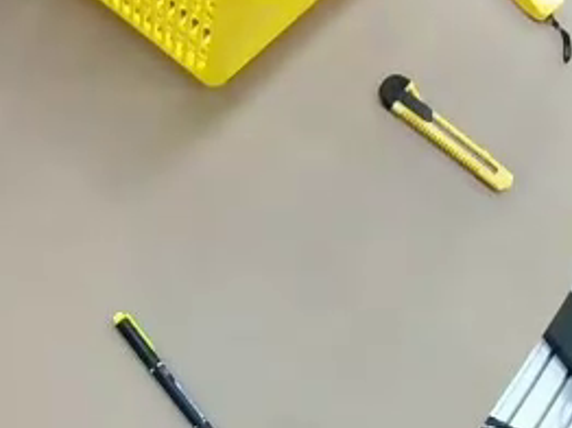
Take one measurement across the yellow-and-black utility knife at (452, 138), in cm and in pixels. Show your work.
Physical size: about 14.6 cm
Opposite edges: (382, 82), (510, 184)
Size in pixels = sqrt((510 - 382)^2 + (184 - 82)^2) = 164 px
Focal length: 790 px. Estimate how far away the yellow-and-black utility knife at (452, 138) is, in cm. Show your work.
Distance from the camera = focal length * physical size / size in pixels = 790 * 14.6 / 164 = 70.3 cm
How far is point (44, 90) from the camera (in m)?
0.631
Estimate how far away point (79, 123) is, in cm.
62.5
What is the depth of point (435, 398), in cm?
58.7
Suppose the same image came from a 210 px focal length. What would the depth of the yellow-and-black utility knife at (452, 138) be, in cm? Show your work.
Distance from the camera = focal length * physical size / size in pixels = 210 * 14.6 / 164 = 18.7 cm
